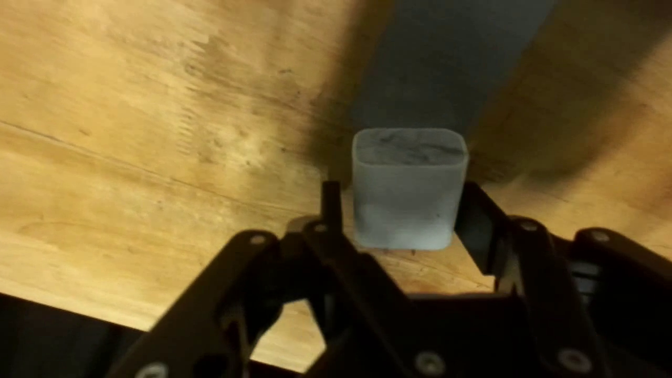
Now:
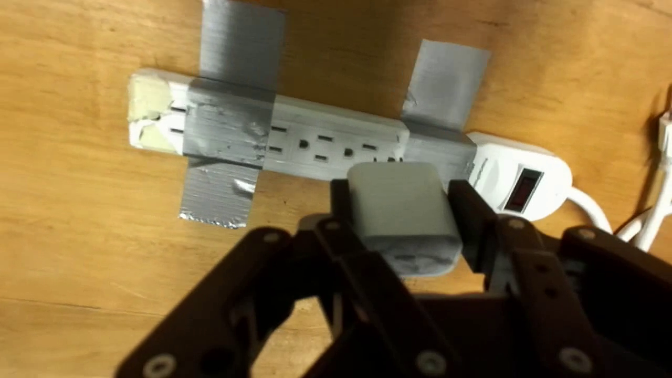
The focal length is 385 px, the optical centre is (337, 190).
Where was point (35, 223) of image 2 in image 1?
out of view
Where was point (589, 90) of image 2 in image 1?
out of view
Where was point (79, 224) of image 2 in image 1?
out of view
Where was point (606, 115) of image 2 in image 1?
out of view
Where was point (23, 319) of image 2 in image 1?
out of view
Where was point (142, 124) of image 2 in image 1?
out of view
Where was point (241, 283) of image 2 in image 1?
on the gripper
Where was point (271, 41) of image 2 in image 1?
out of view
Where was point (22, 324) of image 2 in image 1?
out of view
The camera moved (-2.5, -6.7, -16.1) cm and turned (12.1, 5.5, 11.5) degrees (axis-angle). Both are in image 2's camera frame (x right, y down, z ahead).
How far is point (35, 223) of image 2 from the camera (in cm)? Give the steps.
Match in image 1: out of view, so can't triangulate
Estimated depth ≈ 27.0 cm
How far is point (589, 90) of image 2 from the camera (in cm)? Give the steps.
Match in image 1: out of view, so can't triangulate
Estimated depth ≈ 26.8 cm
